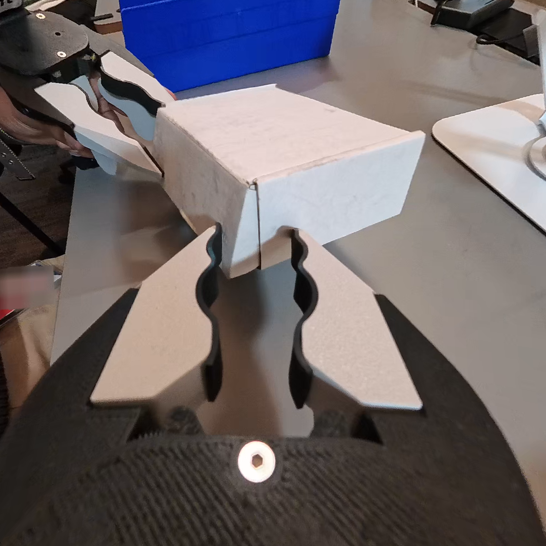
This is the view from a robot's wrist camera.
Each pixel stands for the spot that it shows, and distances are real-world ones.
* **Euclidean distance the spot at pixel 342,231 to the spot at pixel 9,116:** 0.298 meters
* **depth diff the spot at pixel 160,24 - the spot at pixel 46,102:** 0.128 meters
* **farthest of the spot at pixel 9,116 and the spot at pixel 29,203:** The spot at pixel 29,203
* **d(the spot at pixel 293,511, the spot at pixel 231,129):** 0.173 meters
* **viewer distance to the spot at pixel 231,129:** 0.169 meters
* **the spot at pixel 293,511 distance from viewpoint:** 0.047 meters
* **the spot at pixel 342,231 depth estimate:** 0.173 meters
